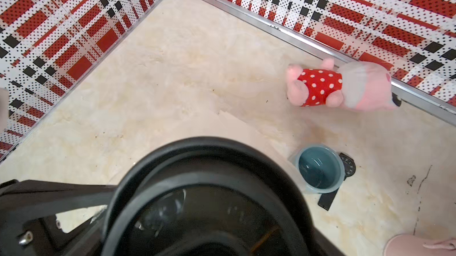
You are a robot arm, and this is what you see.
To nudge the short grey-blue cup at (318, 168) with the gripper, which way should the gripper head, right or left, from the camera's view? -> right
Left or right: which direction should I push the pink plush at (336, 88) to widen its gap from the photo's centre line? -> right
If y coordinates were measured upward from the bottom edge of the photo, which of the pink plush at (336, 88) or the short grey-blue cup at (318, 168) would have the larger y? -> the pink plush
